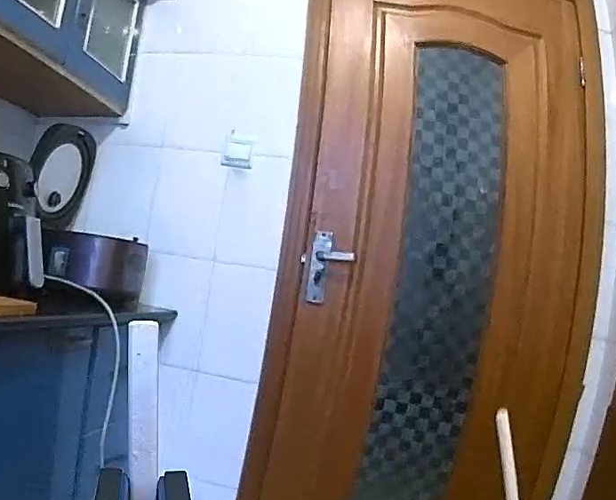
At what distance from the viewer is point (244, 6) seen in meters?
1.511

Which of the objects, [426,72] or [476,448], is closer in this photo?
[476,448]

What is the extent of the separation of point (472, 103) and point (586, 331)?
662 mm

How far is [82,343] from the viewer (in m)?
0.982

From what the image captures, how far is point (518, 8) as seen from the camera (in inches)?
56.90

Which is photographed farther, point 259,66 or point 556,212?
point 259,66

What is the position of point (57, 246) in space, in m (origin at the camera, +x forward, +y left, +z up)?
(1.206, 0.588, 0.019)

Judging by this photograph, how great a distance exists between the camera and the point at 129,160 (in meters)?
1.492

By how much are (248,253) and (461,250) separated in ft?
1.842

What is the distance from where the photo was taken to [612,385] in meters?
1.234

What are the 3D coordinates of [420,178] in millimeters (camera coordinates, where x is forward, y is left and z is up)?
(1419, -299, 189)

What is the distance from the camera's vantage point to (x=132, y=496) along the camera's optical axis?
10.5 cm

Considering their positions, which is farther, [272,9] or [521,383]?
[272,9]

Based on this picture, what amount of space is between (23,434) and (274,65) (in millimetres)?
1150

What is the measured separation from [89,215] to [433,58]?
1.076 m

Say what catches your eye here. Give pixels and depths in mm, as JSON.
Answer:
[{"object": "white chopstick", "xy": [143, 411], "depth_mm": 114}, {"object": "wooden door", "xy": [428, 287], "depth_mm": 1389}]

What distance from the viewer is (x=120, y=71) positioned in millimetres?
1423

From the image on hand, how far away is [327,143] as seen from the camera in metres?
1.431
